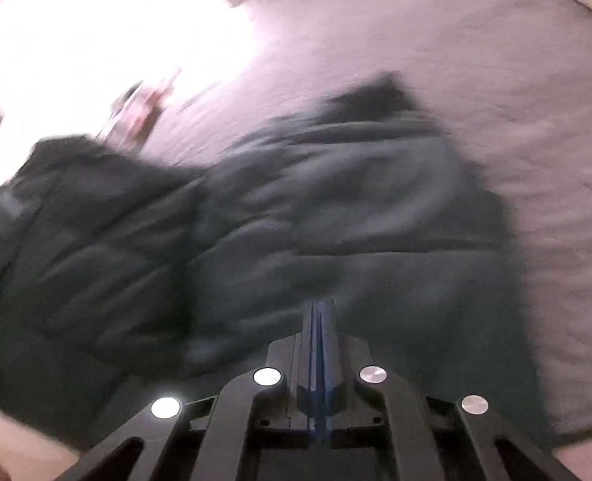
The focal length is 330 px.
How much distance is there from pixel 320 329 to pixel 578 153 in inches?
8.90

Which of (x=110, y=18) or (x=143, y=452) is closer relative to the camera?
(x=143, y=452)

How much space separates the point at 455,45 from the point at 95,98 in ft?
8.241

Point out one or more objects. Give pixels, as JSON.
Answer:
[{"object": "jacket", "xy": [295, 225]}]

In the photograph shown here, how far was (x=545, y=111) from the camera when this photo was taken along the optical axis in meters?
0.193

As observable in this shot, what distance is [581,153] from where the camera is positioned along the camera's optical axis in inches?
6.40

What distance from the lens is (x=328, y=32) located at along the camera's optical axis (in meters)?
0.495

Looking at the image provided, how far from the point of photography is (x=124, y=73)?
85.09 inches

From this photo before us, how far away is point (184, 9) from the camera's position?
2.128 metres

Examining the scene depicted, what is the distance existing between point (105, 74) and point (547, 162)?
2.812 m

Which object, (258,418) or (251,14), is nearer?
(258,418)

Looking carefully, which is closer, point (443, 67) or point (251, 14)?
point (443, 67)

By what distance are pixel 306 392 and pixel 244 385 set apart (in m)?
0.015

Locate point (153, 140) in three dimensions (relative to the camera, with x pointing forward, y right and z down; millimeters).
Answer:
(826, -403, -278)

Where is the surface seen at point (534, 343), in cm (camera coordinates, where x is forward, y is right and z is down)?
(14.2, 13.4, 6.0)

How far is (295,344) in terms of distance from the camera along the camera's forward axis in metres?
0.093

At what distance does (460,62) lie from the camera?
0.274 metres

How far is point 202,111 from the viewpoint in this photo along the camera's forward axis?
0.661 metres
